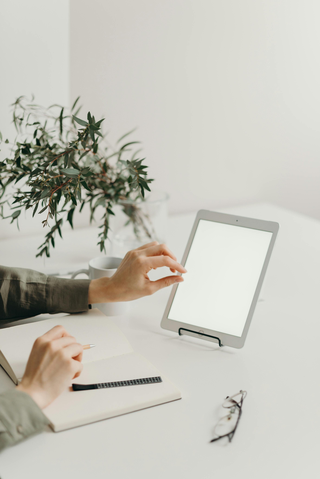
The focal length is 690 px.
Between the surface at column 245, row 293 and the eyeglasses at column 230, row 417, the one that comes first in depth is the eyeglasses at column 230, row 417.
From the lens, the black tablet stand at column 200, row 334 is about 1.18 m away.
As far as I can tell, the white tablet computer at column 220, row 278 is 1.22 m from the camera.
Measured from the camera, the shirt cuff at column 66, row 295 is 1.21 m away.
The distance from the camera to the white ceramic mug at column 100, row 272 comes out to 1.28 m.
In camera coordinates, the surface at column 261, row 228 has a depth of 1.22 m.
